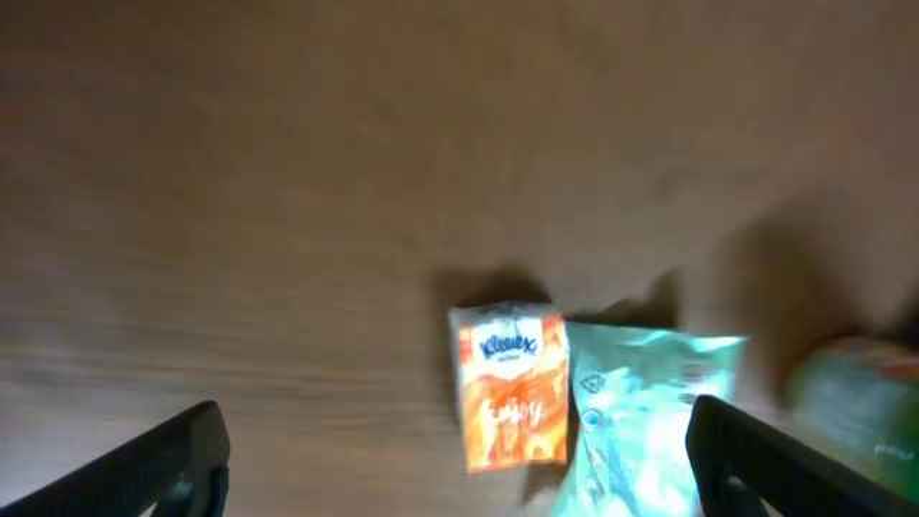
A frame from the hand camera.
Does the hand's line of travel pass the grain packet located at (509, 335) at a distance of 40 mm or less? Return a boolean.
False
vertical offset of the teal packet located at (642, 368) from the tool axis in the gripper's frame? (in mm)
Down 70 mm.
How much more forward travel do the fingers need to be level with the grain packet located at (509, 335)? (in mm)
102 mm.
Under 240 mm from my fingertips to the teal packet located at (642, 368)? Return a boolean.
True
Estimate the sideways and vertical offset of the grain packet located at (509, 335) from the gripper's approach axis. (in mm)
Right 22 mm and down 50 mm.
